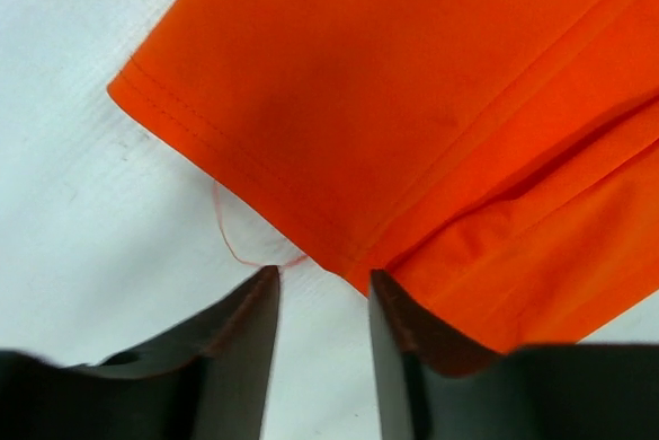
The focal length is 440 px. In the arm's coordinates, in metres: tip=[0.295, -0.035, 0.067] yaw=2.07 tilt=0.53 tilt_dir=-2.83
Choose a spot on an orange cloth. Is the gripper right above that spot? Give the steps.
Orange cloth: at (472, 123)
Spot straight below the gripper: (317, 228)
Gap right in the image: about 0.064 m
Gap up in the image: about 0.044 m
Image right, in the arm's axes = (cos(yaw), sin(yaw)) = (cos(2.07), sin(2.07)) = (-0.479, 0.878)
Image up, in the arm's axes = (-sin(yaw), cos(yaw)) = (-0.878, -0.479)
Move = gap right * image right + gap up * image up = 0.064 * (-0.479, 0.878) + 0.044 * (-0.878, -0.479) = (-0.069, 0.035) m
Goal = tip + move = (0.295, -0.035) + (-0.069, 0.035) = (0.226, 0.000) m
Length of the move = sqrt((-0.069)^2 + 0.035^2) = 0.077 m
Lined up (within 0.02 m)? 0.077 >= 0.02, so no
